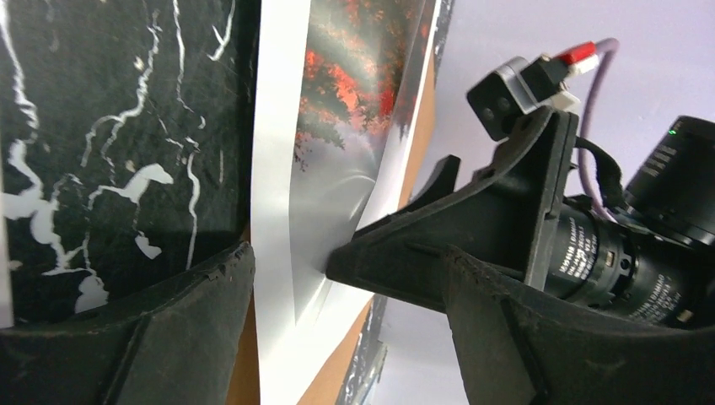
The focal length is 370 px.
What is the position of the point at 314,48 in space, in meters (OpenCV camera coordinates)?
(-0.015, -0.066, 0.153)

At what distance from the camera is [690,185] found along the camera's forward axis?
0.581 ft

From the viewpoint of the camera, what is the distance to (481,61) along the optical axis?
461mm

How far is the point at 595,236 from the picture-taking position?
189 mm

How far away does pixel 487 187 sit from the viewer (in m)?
0.16

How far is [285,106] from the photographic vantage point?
14.7cm

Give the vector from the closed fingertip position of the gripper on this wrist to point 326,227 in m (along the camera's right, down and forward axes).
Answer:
(-0.012, -0.005, 0.069)

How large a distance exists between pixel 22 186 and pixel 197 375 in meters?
0.06

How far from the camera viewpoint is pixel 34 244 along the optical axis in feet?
0.26

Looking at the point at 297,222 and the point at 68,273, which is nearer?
the point at 68,273

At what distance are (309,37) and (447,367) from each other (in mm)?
599

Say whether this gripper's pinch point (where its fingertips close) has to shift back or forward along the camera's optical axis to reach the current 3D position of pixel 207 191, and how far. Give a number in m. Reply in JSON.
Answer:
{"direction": "back", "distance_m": 0.024}

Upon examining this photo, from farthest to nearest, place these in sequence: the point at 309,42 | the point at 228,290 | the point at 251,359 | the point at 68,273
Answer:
the point at 251,359 > the point at 309,42 > the point at 228,290 > the point at 68,273

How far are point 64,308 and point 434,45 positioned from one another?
1.253 feet

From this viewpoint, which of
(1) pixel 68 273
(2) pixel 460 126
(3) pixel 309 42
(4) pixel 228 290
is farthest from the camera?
(2) pixel 460 126

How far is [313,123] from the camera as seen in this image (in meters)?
0.17

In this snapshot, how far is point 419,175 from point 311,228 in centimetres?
34.6

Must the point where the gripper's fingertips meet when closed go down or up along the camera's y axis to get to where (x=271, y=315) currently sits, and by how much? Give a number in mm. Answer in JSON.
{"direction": "down", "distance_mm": 38}

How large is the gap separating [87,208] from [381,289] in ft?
0.35

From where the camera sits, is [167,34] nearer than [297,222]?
Yes

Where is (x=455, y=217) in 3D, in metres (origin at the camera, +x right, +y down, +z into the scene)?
(0.046, 0.005, 0.161)

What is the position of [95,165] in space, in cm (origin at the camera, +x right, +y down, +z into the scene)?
(-6.2, -1.0, 8.7)

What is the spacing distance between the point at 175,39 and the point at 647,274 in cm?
23.9

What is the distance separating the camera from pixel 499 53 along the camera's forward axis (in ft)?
1.48

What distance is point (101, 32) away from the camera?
0.262 feet

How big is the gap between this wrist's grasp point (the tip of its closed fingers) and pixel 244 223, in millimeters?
43

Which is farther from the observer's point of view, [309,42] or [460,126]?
[460,126]
